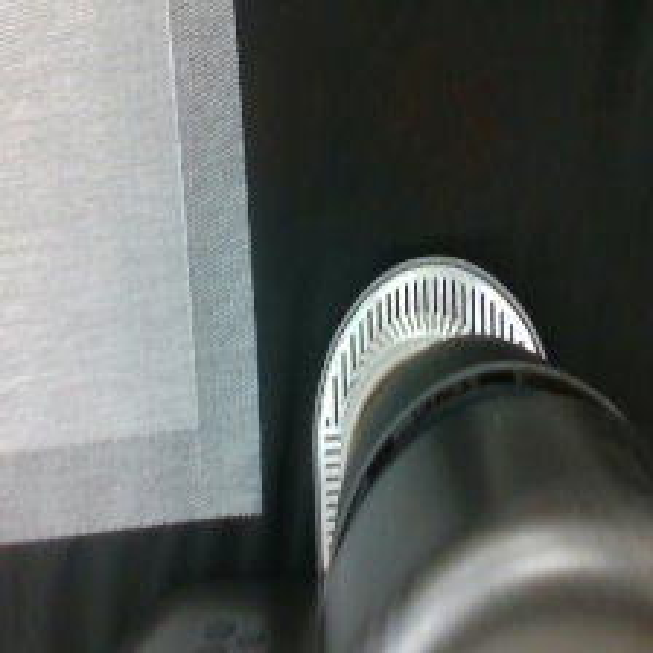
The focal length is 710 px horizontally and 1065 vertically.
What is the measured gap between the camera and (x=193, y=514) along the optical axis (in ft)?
1.56

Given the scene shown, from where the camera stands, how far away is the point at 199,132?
1.524 feet

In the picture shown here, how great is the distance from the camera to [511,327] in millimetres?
433

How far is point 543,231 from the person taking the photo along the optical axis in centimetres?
45.4

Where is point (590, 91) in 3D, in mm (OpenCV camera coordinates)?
(157, -97, 448)

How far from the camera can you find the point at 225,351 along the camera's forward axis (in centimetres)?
47.0

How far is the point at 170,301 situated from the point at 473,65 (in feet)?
0.72

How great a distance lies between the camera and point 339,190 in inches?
18.10

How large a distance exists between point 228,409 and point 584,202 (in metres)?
0.24

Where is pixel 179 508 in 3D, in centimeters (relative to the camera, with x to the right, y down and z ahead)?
(-10.5, 8.0, 47.7)

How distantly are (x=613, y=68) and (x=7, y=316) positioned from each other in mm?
403

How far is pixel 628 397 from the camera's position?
456 mm

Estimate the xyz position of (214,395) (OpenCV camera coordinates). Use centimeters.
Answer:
(-8.1, 3.0, 47.2)

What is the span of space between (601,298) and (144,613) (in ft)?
1.03

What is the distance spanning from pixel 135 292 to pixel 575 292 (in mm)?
284

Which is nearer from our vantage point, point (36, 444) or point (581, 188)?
point (581, 188)

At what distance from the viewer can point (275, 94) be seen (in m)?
0.46

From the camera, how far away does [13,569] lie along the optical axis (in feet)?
1.60

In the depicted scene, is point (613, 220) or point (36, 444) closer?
point (613, 220)

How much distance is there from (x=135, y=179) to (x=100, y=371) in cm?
8.8
